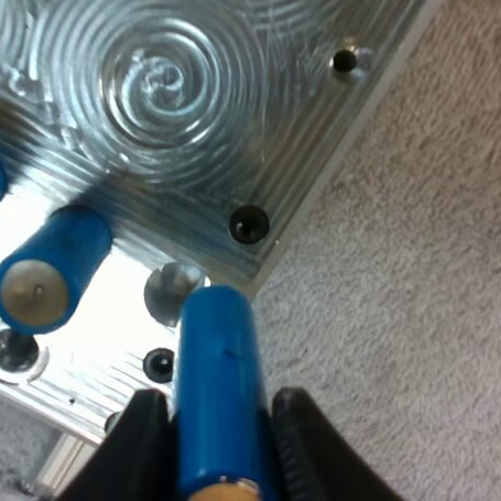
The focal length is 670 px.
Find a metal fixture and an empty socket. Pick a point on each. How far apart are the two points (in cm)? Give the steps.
Metal fixture: at (165, 72), depth ≈ 16.7 cm
Empty socket: at (173, 287), depth ≈ 18.0 cm
Difference in the image plane ≈ 5.5 cm
Depth difference = 18.0 - 16.7 = 1.3 cm
Distance = √(difference in the image plane² + depth difference²) = √(5.5² + 1.3²) = 5.7 cm
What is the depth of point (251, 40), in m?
0.165
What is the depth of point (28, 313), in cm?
13.3
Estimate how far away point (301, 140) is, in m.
0.170
